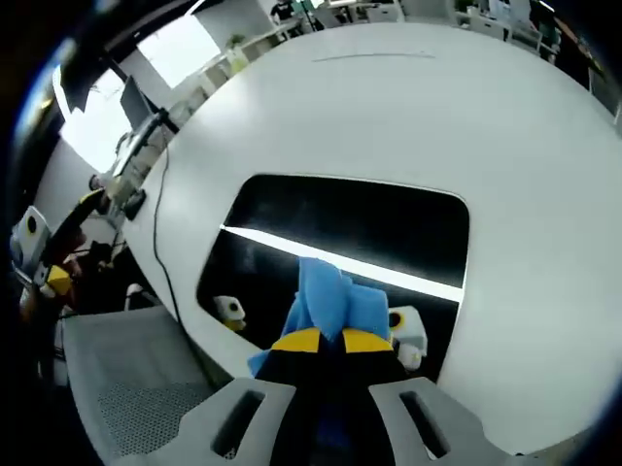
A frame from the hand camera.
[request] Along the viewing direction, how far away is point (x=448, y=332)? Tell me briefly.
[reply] Roughly 0.102 metres from the viewpoint.
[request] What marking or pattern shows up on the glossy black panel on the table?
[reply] A bright white streak, like a reflected light, runs across it.
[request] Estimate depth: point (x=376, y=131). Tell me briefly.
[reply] 0.192 metres from the camera.
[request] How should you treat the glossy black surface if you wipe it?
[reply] Gently, to avoid scratching it
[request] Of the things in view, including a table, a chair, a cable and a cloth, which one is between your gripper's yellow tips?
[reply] Cloth
